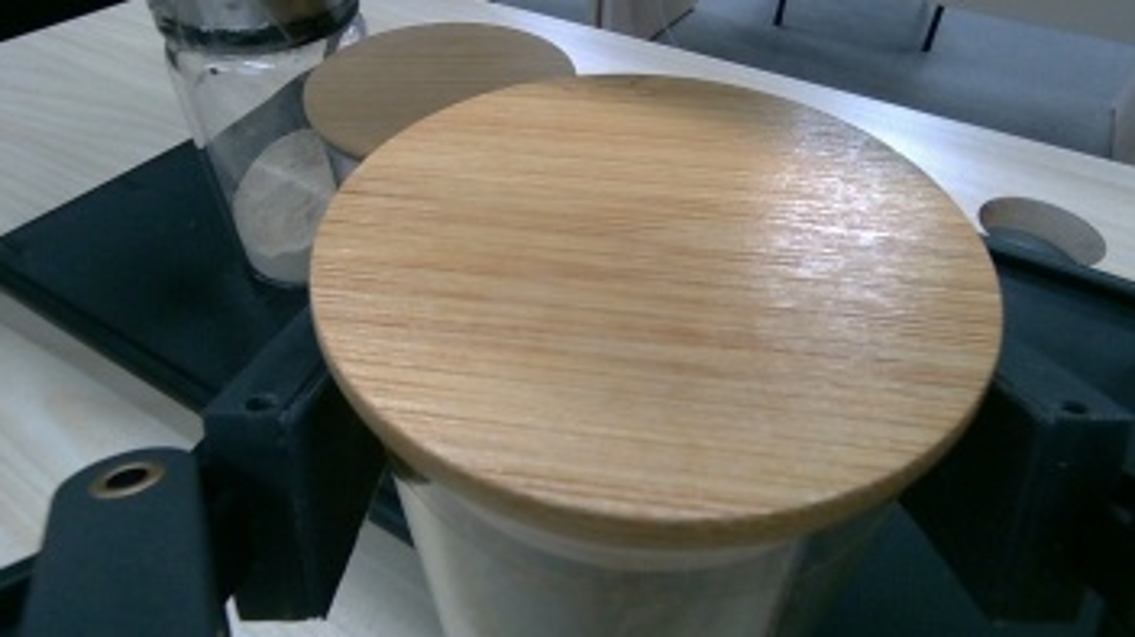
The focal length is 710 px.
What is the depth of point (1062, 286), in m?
0.248
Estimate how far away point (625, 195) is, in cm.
7.0
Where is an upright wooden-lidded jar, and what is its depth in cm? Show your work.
Pixel: (658, 373)
Endpoints: (331, 368), (994, 368)
Apparent span = 994 − 331 = 663 px
Actual span ≈ 5.3 cm
Distance = focal length × actual span ÷ apparent span = 710 × 5.3 ÷ 663 = 5.7 cm
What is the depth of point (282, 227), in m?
0.225
